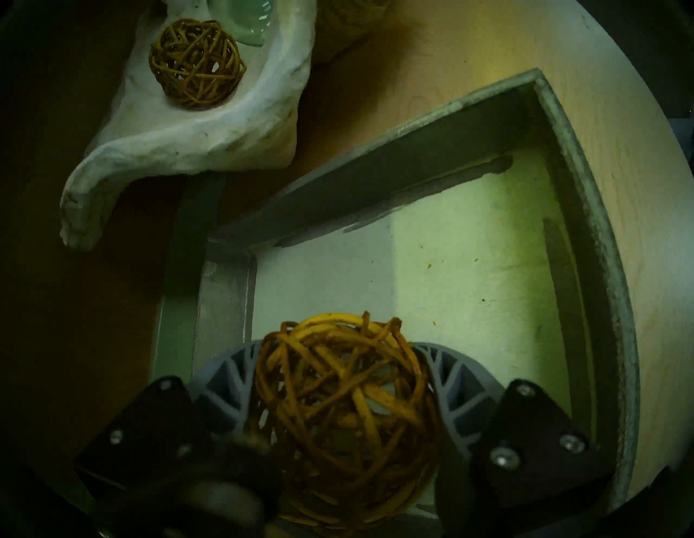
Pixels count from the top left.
Prompt: How much more distant than the spot at pixel column 408, row 361 is the spot at pixel column 467, row 310? (Unit: mm) Spell it out.
Response: Thirty-eight millimetres.

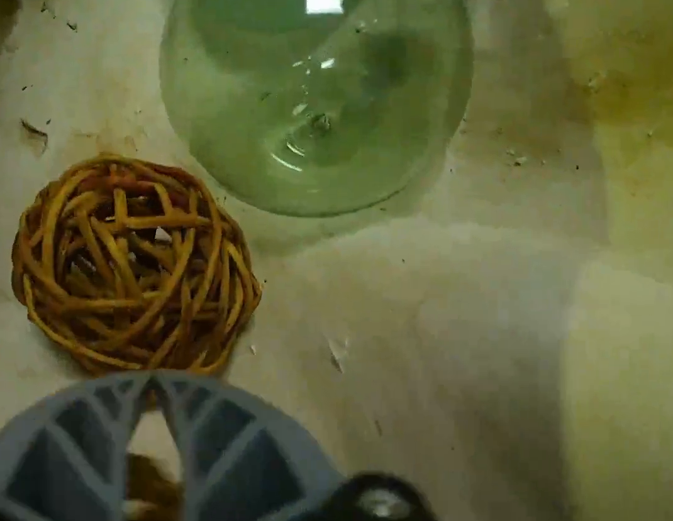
Prompt: How much more distant than the spot at pixel column 621, row 409 is the spot at pixel column 60, row 212? (Unit: mm) Spell it out.
Response: Sixty-six millimetres.

